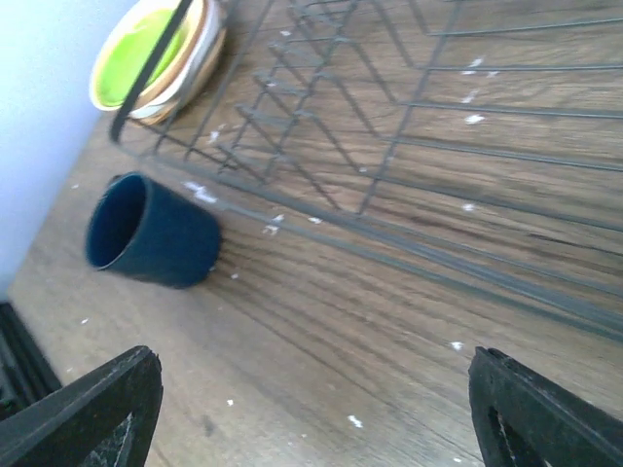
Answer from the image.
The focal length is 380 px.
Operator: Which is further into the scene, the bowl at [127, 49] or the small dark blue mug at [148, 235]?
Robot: bowl
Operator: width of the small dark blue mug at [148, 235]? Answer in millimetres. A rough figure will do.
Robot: 78
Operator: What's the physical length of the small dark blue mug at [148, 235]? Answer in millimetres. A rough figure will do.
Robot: 116
